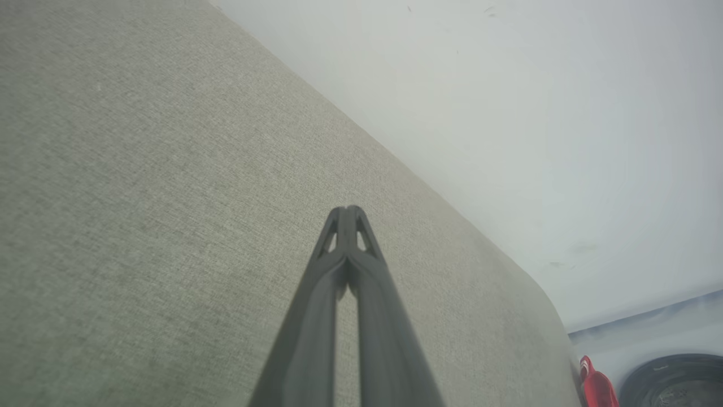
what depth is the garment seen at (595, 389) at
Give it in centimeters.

About 43.9cm.

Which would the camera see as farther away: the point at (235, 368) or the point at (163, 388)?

The point at (235, 368).

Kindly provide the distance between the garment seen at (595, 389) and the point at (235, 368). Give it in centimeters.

About 59.3cm.

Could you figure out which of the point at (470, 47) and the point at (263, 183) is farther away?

The point at (470, 47).

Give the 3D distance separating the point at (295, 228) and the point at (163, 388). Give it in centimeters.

About 12.7cm.

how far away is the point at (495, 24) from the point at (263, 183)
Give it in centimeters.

About 51.1cm.

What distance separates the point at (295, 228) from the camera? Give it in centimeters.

About 22.9cm.

